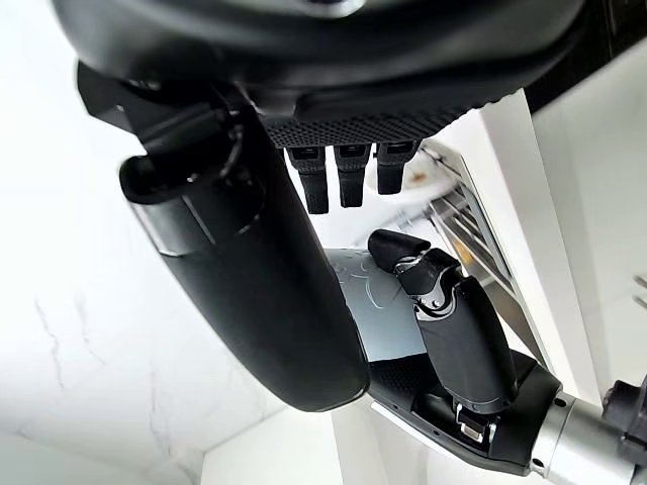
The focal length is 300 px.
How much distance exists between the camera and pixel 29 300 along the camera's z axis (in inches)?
33.40

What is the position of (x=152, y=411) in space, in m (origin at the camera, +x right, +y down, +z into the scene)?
(-0.636, 0.598, 1.140)

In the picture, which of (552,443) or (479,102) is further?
(552,443)

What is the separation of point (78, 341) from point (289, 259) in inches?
46.17

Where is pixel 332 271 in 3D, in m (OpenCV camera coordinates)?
(0.003, 0.005, 0.081)

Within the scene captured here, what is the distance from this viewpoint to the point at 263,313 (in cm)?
6.7

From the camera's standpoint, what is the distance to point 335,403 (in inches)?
3.57

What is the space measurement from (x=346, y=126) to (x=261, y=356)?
62 millimetres

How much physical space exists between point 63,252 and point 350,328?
989 millimetres

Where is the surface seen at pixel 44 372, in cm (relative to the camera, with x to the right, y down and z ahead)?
(-88.7, 38.6, 96.8)

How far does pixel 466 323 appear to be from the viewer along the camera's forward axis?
0.15 m

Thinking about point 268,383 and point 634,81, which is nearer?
point 268,383

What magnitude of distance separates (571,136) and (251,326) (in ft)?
1.25

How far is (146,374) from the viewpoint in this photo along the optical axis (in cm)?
104.7

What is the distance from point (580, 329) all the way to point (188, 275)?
1.939 feet

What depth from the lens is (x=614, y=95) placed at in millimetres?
304

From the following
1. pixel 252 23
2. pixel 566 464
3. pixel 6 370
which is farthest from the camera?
pixel 6 370

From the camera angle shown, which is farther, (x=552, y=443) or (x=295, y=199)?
(x=552, y=443)

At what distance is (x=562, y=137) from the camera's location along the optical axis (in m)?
0.30

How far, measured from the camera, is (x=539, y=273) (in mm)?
442

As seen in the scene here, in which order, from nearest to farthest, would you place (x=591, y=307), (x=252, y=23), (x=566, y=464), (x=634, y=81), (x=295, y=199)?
(x=252, y=23) → (x=295, y=199) → (x=566, y=464) → (x=634, y=81) → (x=591, y=307)

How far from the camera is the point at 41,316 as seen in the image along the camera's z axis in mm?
875

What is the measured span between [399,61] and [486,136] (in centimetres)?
31.9
